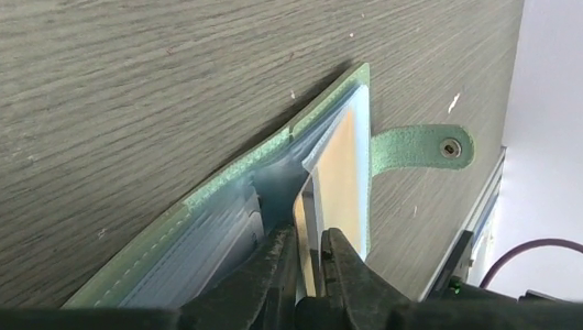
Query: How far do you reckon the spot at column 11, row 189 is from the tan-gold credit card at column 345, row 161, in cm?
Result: 11.8
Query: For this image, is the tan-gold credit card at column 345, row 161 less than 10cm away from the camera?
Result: No.
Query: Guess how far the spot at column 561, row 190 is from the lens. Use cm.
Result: 63.4
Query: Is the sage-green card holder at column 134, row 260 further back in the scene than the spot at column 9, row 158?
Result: Yes.
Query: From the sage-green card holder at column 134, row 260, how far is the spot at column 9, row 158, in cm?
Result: 3.6
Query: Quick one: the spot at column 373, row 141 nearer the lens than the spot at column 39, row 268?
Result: No.
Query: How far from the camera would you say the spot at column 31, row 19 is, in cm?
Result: 8.2
